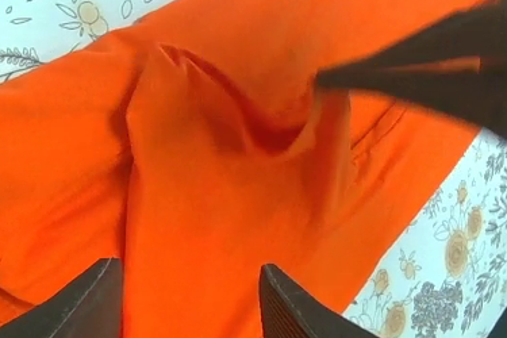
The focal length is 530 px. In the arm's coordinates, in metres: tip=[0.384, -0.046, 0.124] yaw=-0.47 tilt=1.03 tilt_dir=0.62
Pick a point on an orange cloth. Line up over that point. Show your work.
Orange cloth: pixel (176, 149)
Where the gripper would land: (46, 247)
Error right in the image ≈ 0.066 m
Error up in the image ≈ 0.046 m
Image right, in the arm's axes = (cos(yaw), sin(yaw)) = (cos(-0.47), sin(-0.47)) = (0.892, -0.453)
Image up, in the arm's axes = (-sin(yaw), cos(yaw)) = (0.453, 0.892)
Move = error right × image right + error up × image up = 0.066 × (0.892, -0.453) + 0.046 × (0.453, 0.892) = (0.080, 0.011) m
New position = tip + move = (0.384, -0.046) + (0.080, 0.011) = (0.464, -0.035) m
Distance to move = √(0.080² + 0.011²) = 0.081 m
Lined up to begin with (within 0.02 m)? 0.081 ≥ 0.02, so no
